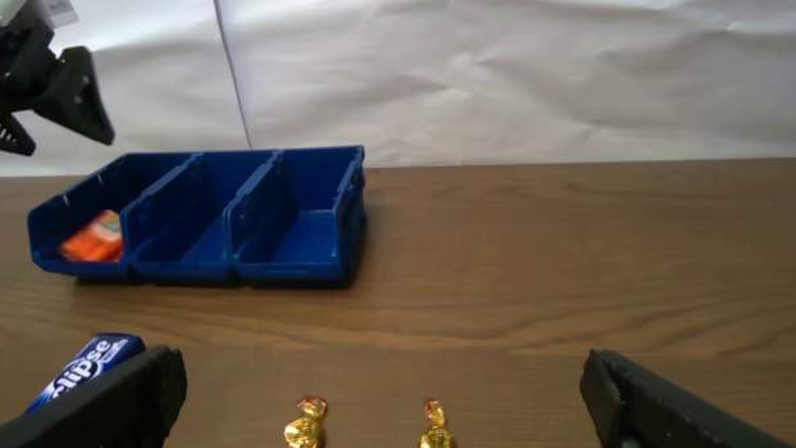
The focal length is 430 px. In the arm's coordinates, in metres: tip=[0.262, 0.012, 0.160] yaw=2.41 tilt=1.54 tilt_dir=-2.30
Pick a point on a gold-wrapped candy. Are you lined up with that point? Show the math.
Gold-wrapped candy: at (304, 430)
Going straight down, the gripper lands: below the picture
Gap right in the picture ≈ -0.067 m
Gap up in the picture ≈ 0.091 m
Picture right, in the arm's axes = (cos(yaw), sin(yaw)) = (cos(2.41), sin(2.41)) = (-0.744, 0.668)
Picture up, in the arm's axes = (-sin(yaw), cos(yaw)) = (-0.668, -0.744)
Move = gap right × picture right + gap up × picture up = -0.067 × (-0.744, 0.668) + 0.091 × (-0.668, -0.744) = (-0.011, -0.112) m
Goal = tip + move = (0.262, 0.012) + (-0.011, -0.112) = (0.251, -0.100) m
Distance to move = √((-0.011)² + (-0.112)²) = 0.113 m
Lined up (within 0.02 m)? 0.113 ≥ 0.02, so no
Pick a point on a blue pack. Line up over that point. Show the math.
Blue pack: at (111, 347)
Going straight down, the gripper lands: below the picture
Gap right in the picture ≈ -0.220 m
Gap up in the picture ≈ 0.151 m
Picture right, in the arm's axes = (cos(yaw), sin(yaw)) = (cos(2.41), sin(2.41)) = (-0.744, 0.668)
Picture up, in the arm's axes = (-sin(yaw), cos(yaw)) = (-0.668, -0.744)
Move = gap right × picture right + gap up × picture up = -0.220 × (-0.744, 0.668) + 0.151 × (-0.668, -0.744) = (0.063, -0.259) m
Goal = tip + move = (0.262, 0.012) + (0.063, -0.259) = (0.325, -0.247) m
Distance to move = √(0.063² + (-0.259)²) = 0.267 m
Lined up before moving (within 0.02 m)? 0.267 ≥ 0.02, so no
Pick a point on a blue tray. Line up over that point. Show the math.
Blue tray: at (252, 215)
Going straight down, the gripper lands: below the picture
Gap right in the picture ≈ -0.142 m
Gap up in the picture ≈ 0.278 m
Picture right, in the arm's axes = (cos(yaw), sin(yaw)) = (cos(2.41), sin(2.41)) = (-0.744, 0.668)
Picture up, in the arm's axes = (-sin(yaw), cos(yaw)) = (-0.668, -0.744)
Move = gap right × picture right + gap up × picture up = -0.142 × (-0.744, 0.668) + 0.278 × (-0.668, -0.744) = (-0.080, -0.302) m
Goal = tip + move = (0.262, 0.012) + (-0.080, -0.302) = (0.182, -0.290) m
Distance to move = √((-0.080)² + (-0.302)²) = 0.312 m
Lined up before moving (within 0.02 m)? 0.312 ≥ 0.02, so no
